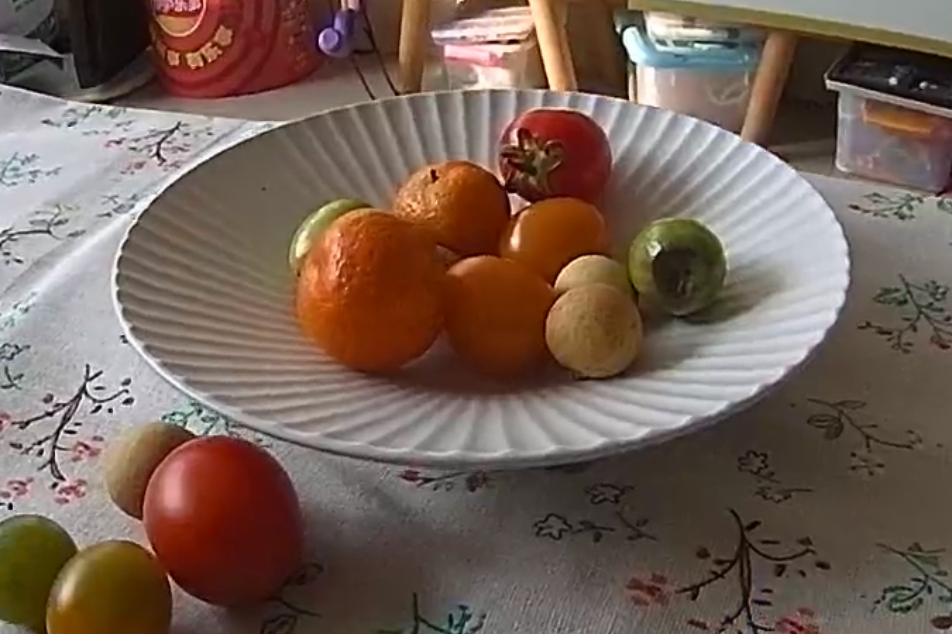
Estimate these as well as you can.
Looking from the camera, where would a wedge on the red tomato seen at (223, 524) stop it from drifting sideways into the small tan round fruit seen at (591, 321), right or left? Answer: right
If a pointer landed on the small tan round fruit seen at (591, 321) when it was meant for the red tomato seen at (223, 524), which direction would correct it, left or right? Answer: left
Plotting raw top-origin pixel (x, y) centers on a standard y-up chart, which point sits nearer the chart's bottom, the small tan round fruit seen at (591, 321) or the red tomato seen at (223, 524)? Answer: the small tan round fruit
